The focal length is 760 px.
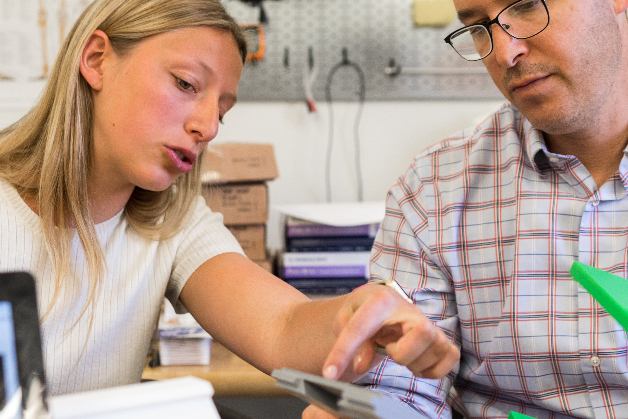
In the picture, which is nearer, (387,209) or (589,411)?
(589,411)

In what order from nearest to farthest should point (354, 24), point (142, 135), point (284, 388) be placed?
point (284, 388) → point (142, 135) → point (354, 24)

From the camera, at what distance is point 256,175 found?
6.56 ft

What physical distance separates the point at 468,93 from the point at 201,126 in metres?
1.38

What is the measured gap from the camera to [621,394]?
1.07 metres

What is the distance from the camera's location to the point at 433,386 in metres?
1.07

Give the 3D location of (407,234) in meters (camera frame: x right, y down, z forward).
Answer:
(0.15, 0.04, 1.23)

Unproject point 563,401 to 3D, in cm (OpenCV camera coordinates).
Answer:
(36, 27, 109)

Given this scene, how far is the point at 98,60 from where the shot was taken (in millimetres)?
1124

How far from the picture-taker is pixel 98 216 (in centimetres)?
114

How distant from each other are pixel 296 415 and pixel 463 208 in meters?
1.18

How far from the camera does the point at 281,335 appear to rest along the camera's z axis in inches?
39.3

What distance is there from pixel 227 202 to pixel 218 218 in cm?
73

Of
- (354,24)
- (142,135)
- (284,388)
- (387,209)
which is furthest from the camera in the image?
(354,24)

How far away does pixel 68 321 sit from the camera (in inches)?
41.7

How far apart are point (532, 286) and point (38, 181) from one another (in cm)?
74

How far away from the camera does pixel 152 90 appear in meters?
1.07

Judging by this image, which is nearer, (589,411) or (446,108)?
(589,411)

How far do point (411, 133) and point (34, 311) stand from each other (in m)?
1.94

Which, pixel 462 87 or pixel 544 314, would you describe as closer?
pixel 544 314

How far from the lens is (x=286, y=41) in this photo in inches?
89.7

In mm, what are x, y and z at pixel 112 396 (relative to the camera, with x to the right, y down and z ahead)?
(-144, 134, 535)

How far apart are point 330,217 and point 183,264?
0.81 metres
